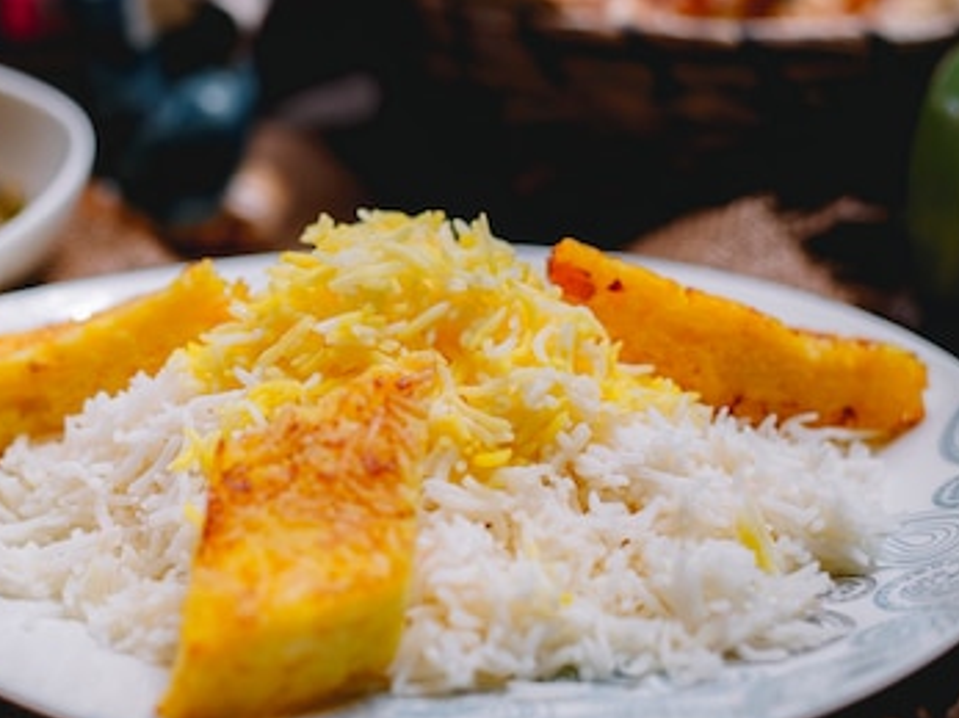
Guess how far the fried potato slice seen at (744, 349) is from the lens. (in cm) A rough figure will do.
approximately 61 cm

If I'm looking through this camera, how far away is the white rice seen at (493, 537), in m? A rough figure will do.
approximately 0.55 m

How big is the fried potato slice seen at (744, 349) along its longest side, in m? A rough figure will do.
approximately 0.09 m

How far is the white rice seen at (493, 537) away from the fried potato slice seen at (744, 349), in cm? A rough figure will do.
approximately 9 cm

